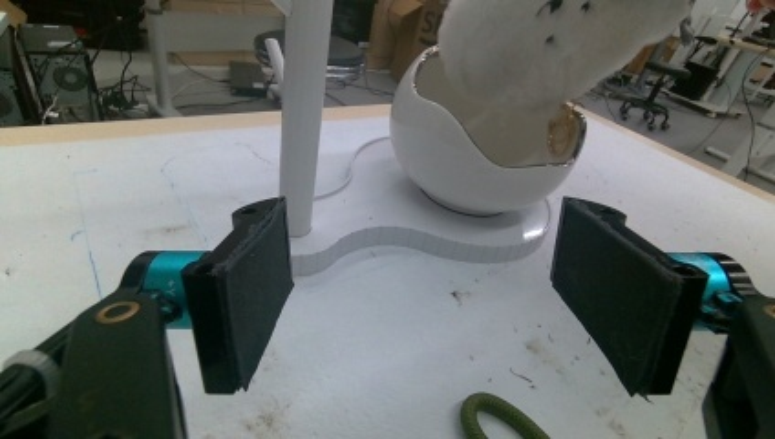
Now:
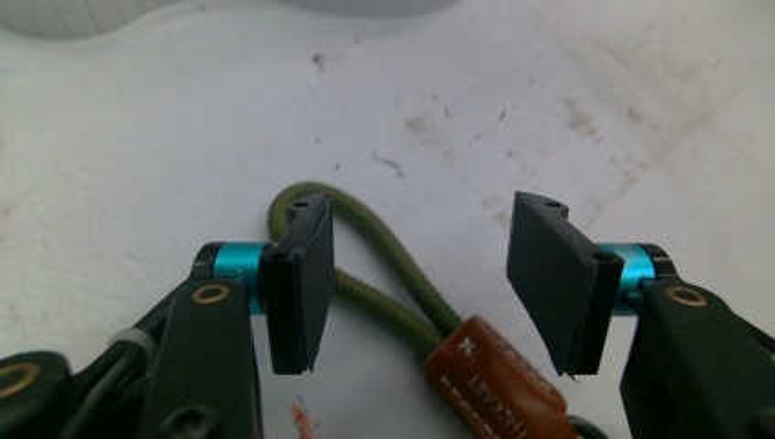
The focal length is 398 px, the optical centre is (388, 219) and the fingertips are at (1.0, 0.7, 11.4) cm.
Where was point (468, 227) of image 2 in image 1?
[592, 433]
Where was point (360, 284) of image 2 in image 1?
out of view
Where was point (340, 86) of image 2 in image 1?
[475, 316]
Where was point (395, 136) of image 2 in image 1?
[521, 356]
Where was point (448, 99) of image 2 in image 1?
[549, 327]
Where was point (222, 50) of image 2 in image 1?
[392, 286]
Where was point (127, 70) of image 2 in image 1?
[337, 299]
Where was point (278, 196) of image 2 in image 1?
[464, 402]
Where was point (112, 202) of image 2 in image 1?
[350, 402]
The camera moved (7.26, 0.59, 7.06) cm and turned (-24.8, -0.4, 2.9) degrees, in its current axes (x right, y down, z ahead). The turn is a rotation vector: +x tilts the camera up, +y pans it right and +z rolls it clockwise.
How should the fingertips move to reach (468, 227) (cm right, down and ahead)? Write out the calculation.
Same point in image 1: (592, 433)
Lens distortion: small
Without the rotation = (592, 433) rotated by (24.8, 0.4, -2.9) degrees = (577, 234)
Disparity in x = 577 − 468 = 109 px
Pixels from centre = 577 − 388 = 189 px
Depth = (focal length × move right − pixels from centre × move ahead) / disparity = (398 × 7.26 − 189 × 7.06) / 109 = (2889.48 − 1334.34) / 109 = 1555.14 / 109 = 14.3 cm
Right of the camera = (x − centre x) × depth / focal length = (468 − 388) × 14.3 / 398 = 2.9 cm
Down from the camera = (y − centre y) × depth / focal length = (227 − 219) × 14.3 / 398 = 0.3 cm
Offset = (right, down, depth) − fingertips = (2.9, 0.3, 14.3) − (1.0, 0.7, 11.4) = (1.9, -0.4, 2.9) cm
Would the fingertips close on that exact spot? no
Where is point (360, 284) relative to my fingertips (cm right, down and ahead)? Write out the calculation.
Same point in image 1: out of view, so can't triangulate
Estimated depth ≈ 11.8 cm
Right of the camera = (x − centre x) × depth / focal length = (360 − 388) × 11.8 / 398 = -0.8 cm
Down from the camera = (y − centre y) × depth / focal length = (284 − 219) × 11.8 / 398 = 1.9 cm
Offset = (right, down, depth) − fingertips = (-0.8, 1.9, 11.8) − (1.0, 0.7, 11.4) = (-1.8, 1.2, 0.4) cm
Would the fingertips close on that exact spot? maybe
